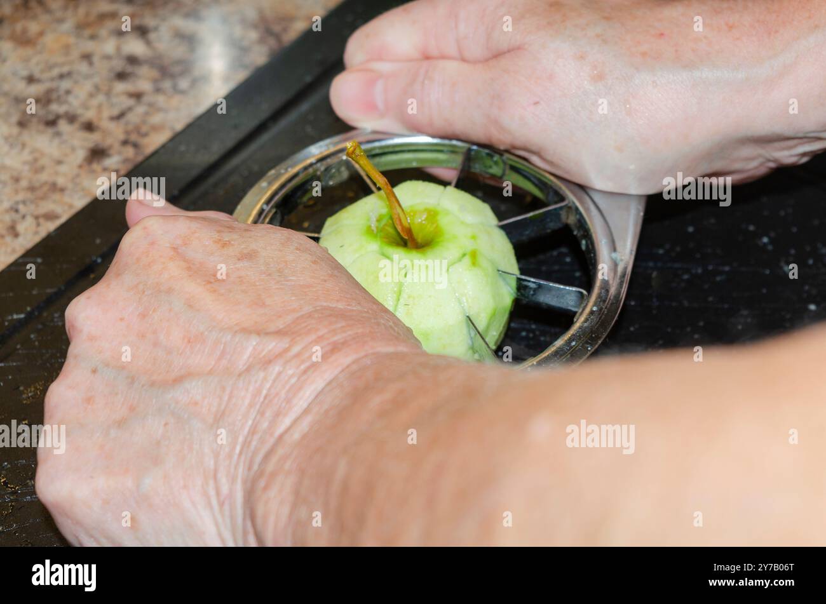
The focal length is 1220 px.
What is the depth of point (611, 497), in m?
0.221
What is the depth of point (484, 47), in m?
0.372
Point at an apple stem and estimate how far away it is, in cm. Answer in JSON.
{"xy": [387, 190], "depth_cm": 33.5}
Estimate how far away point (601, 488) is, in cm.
22.2
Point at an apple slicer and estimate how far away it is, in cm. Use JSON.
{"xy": [519, 213], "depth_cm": 39.0}
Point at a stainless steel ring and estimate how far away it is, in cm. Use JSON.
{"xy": [581, 213], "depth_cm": 36.4}
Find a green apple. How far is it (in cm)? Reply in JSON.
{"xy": [431, 263], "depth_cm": 34.4}
